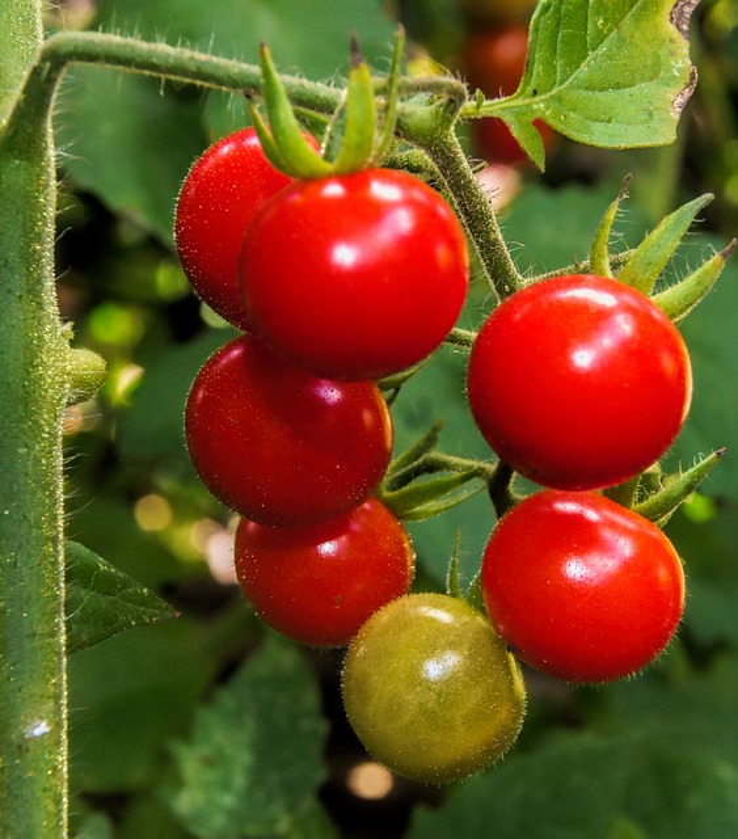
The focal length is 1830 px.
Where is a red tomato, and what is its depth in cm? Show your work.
Pixel: (354, 272)
Edges: (244, 290), (467, 256)
Apparent span = sqrt((467 - 244)^2 + (290 - 256)^2) = 226 px
True span ≈ 2.4 cm
Depth = focal length * true span / apparent span = 1830 * 2.4 / 226 = 19.4 cm
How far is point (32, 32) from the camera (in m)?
0.226
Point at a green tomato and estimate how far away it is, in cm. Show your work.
Pixel: (433, 688)
Edges: (382, 608), (483, 767)
Apparent span = sqrt((483 - 382)^2 + (767 - 608)^2) = 188 px
True span ≈ 2.4 cm
Depth = focal length * true span / apparent span = 1830 * 2.4 / 188 = 23.4 cm
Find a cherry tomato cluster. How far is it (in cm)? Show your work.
Pixel: (338, 439)
Edges: (233, 135), (580, 681)
Apparent span = sqrt((580 - 233)^2 + (681 - 135)^2) = 647 px
True span ≈ 8.0 cm
Depth = focal length * true span / apparent span = 1830 * 8.0 / 647 = 22.6 cm
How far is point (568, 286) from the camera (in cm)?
20.9
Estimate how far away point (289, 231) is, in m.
0.194
